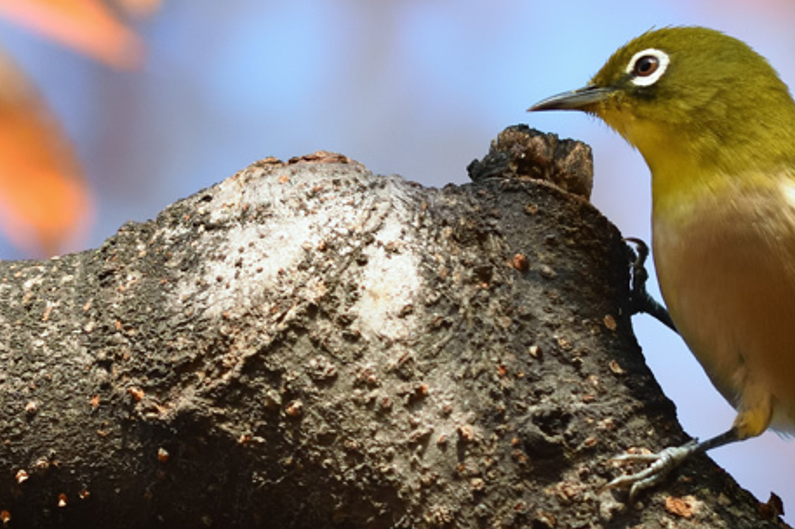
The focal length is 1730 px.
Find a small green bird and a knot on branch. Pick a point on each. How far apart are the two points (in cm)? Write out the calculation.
Small green bird: pixel (764, 267), depth ≈ 28.8 cm
Knot on branch: pixel (538, 159), depth ≈ 27.8 cm
Gap across the image ≈ 4.4 cm
Depth gap = 28.8 - 27.8 = 1.0 cm
Straight-line distance = sqrt(gap across the image^2 + depth gap^2) = sqrt(4.4^2 + 1.0^2) = 4.5 cm
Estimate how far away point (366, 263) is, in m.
0.262
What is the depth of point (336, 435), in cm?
25.1
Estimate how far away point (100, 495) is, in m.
0.252
